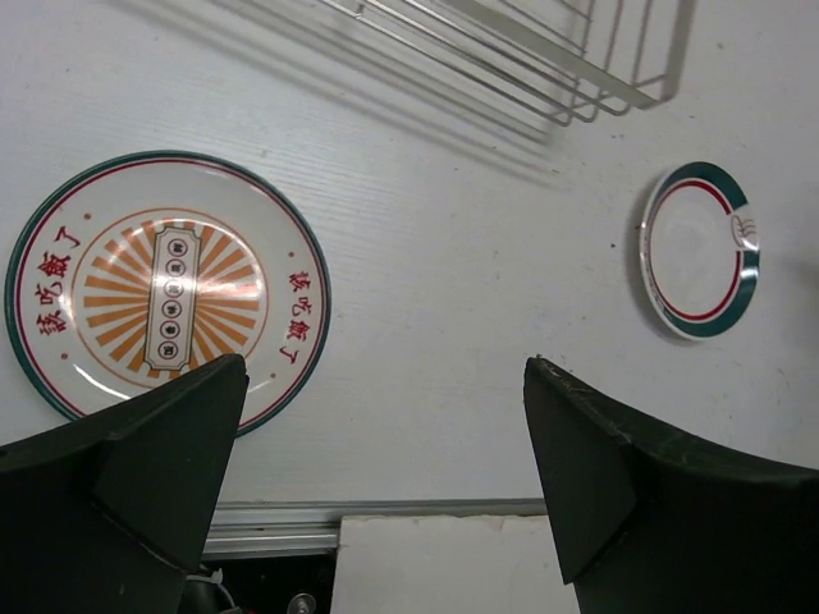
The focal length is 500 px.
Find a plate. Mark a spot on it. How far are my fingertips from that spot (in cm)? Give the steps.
Where the fingertips would meet: pixel (381, 368), depth ≈ 14.9 cm
Plate: pixel (698, 230), depth ≈ 52.1 cm
Forward = object depth - fingertip depth = 52.1 - 14.9 = 37.2 cm
Right of the fingertips ≈ 31.7 cm
Down from the fingertips ≈ -10.2 cm
Straight-line distance = √(forward² + right² + down²) = √(37.2² + 31.7² + (-10.2)²) = 49.9 cm
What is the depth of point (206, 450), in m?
0.123
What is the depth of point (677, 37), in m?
0.350
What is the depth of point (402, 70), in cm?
38.3
